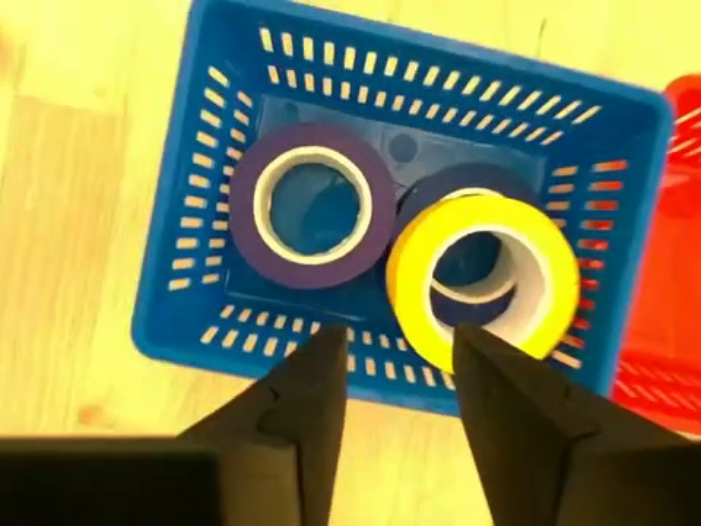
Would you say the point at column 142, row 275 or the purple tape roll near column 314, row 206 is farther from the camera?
The purple tape roll near column 314, row 206.
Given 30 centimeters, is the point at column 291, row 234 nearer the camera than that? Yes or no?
Yes.
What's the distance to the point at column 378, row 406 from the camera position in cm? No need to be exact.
Roughly 21 centimeters.
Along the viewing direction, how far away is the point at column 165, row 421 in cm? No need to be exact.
Roughly 20 centimeters.
